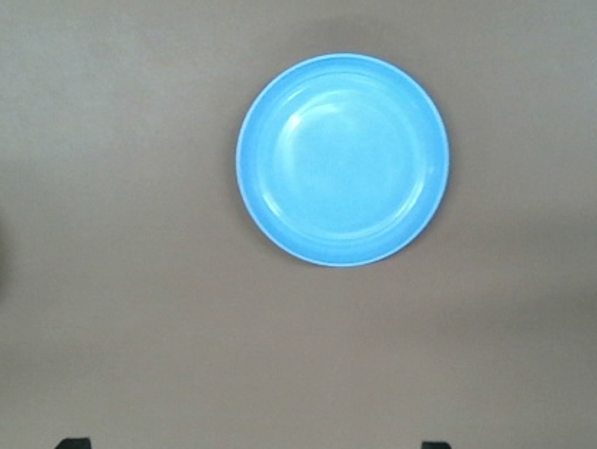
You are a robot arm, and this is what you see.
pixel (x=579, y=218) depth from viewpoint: 52.8 cm
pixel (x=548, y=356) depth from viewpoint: 54.9 cm
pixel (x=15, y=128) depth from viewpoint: 56.9 cm
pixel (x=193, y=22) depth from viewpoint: 53.7 cm
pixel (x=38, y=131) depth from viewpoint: 56.7 cm
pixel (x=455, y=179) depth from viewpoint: 53.5 cm
